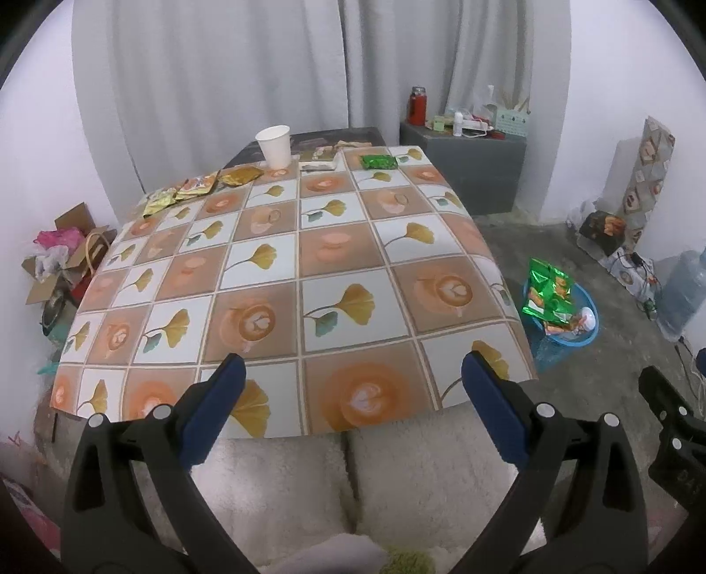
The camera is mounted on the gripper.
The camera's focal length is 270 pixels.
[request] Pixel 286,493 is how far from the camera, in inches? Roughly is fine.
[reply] Roughly 6 in.
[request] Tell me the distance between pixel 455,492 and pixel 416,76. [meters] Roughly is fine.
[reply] Roughly 1.40 m.
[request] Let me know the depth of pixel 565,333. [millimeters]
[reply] Roughly 487 mm.
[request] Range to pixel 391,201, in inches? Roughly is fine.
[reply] Roughly 16 in.
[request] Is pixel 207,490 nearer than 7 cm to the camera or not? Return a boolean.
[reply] False
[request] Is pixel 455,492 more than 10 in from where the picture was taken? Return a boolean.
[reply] False
